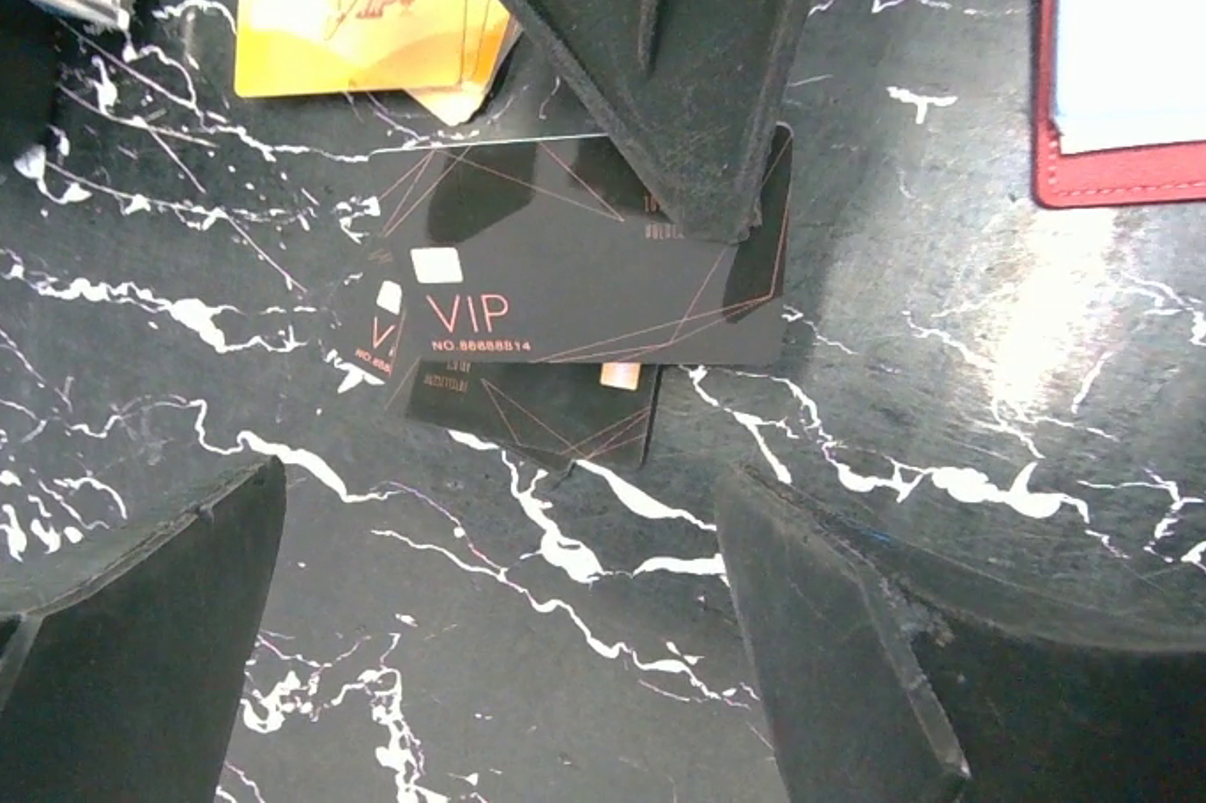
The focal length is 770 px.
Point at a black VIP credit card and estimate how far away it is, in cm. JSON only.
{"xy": [556, 273], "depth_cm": 23.5}
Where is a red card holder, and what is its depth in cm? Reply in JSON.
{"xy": [1185, 170], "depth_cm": 17.7}
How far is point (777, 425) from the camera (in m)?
0.215
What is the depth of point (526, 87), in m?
0.237
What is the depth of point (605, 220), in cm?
23.0
